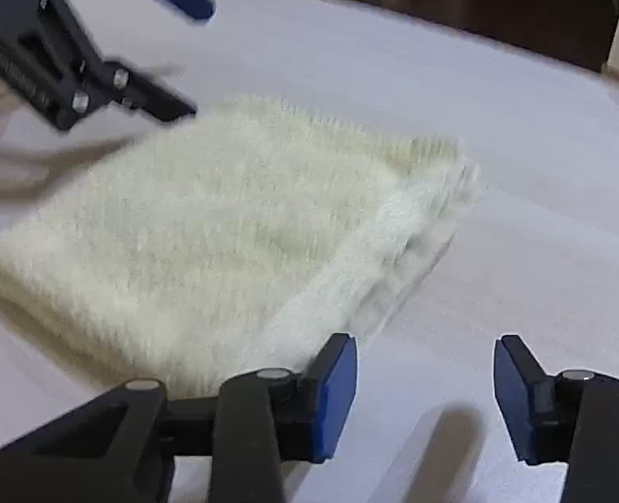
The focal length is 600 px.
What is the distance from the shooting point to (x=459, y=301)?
20.4 centimetres

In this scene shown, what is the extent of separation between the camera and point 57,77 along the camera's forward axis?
222mm

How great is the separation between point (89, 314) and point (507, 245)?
0.158 m

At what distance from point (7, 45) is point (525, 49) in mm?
2052

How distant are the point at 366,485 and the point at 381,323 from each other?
0.184 ft

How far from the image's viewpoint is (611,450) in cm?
6.7

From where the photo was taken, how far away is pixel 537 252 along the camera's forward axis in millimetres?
226

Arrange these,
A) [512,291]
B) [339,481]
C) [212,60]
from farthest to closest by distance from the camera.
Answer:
[212,60]
[512,291]
[339,481]

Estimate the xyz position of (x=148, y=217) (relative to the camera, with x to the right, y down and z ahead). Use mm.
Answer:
(-59, -11, 210)

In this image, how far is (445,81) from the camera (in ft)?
1.129

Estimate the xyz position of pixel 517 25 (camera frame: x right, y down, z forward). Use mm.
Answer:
(799, -894, 2119)

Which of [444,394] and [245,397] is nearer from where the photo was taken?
[245,397]

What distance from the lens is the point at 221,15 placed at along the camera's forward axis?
0.426m

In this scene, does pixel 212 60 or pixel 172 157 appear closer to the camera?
pixel 172 157

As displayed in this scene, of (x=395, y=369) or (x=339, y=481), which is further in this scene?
(x=395, y=369)

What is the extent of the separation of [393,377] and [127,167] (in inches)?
5.25

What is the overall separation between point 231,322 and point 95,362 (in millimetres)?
55

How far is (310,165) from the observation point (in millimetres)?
234

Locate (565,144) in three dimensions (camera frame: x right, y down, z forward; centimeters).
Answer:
(13.4, -5.6, 29.1)

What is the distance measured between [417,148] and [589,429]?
18.0cm

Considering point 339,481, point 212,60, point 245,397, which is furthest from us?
point 212,60

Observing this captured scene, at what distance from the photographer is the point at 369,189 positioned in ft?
0.718

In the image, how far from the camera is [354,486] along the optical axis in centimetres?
15.4
